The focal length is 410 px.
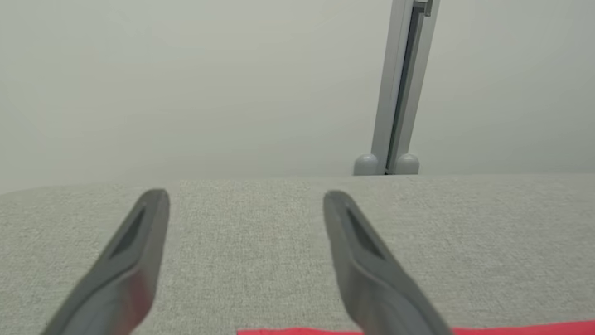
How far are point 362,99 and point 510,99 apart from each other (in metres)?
0.238

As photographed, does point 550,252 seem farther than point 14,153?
No

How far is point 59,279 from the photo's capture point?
0.268m

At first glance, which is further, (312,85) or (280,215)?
(312,85)

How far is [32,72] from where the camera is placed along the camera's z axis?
0.631 meters

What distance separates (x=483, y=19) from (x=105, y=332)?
0.682 metres

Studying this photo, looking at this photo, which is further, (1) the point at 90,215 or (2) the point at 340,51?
(2) the point at 340,51

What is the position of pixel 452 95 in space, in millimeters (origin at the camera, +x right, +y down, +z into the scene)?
(249, -116, 681)

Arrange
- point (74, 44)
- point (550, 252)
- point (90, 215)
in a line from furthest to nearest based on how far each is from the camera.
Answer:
point (74, 44) → point (90, 215) → point (550, 252)

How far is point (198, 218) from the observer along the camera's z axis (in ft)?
1.109

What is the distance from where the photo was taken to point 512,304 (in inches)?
10.01

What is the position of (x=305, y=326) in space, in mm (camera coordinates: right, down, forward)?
(4, 93, 237)

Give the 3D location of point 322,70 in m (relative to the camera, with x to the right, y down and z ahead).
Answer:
(0.039, -0.154, 0.650)

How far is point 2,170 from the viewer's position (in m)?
0.719

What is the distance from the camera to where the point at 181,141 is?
70.2 centimetres

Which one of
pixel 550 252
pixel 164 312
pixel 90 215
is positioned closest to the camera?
pixel 164 312

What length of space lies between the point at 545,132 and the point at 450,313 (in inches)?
23.22

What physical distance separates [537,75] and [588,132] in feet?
0.494

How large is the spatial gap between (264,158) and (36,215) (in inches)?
16.59

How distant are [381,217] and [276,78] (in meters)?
0.378

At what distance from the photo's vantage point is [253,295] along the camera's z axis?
25.8 centimetres

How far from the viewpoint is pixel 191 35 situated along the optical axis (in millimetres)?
614

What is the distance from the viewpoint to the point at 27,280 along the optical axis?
267 mm
